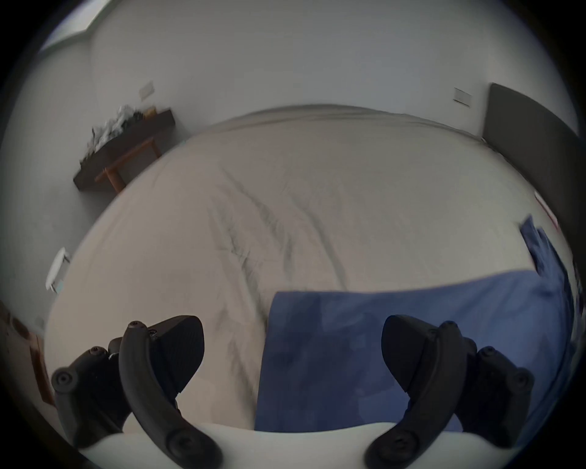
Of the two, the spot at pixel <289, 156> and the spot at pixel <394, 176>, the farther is the spot at pixel <289, 156>.
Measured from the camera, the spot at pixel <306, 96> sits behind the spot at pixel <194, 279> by 61.3 cm.
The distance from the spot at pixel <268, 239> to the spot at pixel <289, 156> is 23.3 cm.
